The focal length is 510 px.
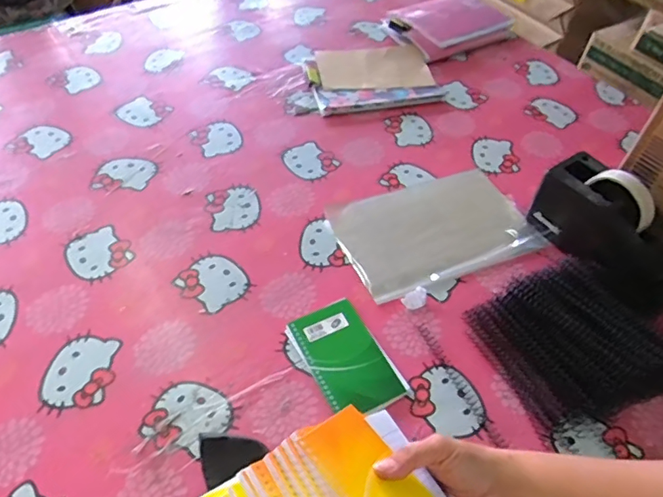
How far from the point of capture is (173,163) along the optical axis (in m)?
0.753

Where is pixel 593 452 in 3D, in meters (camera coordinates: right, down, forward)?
(0.263, 0.205, 0.516)

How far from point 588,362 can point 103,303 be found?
0.540 meters

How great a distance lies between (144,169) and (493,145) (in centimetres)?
53.3

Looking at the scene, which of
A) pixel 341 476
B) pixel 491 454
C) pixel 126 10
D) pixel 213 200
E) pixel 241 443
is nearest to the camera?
pixel 341 476

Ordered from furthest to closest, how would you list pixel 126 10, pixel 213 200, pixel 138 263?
pixel 126 10, pixel 213 200, pixel 138 263

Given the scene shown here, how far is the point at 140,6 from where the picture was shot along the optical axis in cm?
105.0

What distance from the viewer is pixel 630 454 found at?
516 mm

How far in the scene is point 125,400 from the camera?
20.81 inches

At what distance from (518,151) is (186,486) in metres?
0.657

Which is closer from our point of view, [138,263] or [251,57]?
[138,263]

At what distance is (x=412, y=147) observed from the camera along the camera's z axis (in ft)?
2.623

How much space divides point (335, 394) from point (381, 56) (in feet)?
2.018

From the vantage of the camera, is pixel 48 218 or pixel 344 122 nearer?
pixel 48 218

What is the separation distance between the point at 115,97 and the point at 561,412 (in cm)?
80.9

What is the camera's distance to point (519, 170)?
30.52 inches

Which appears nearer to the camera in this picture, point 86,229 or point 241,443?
point 241,443

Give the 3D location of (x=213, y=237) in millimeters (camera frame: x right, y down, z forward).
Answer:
(-154, -14, 667)

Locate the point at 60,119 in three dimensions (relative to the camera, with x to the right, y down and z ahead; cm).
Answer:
(-42.8, -20.4, 81.2)

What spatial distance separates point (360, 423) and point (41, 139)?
0.662 m

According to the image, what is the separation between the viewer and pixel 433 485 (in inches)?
15.84

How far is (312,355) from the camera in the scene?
1.861 ft

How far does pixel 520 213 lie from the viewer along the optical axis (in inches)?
28.28
